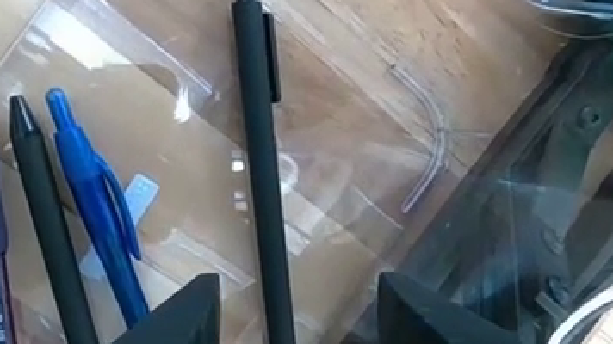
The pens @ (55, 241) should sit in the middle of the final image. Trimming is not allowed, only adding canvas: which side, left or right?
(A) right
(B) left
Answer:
B
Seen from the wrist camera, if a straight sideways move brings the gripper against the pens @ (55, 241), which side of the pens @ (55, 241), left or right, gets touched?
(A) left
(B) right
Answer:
B
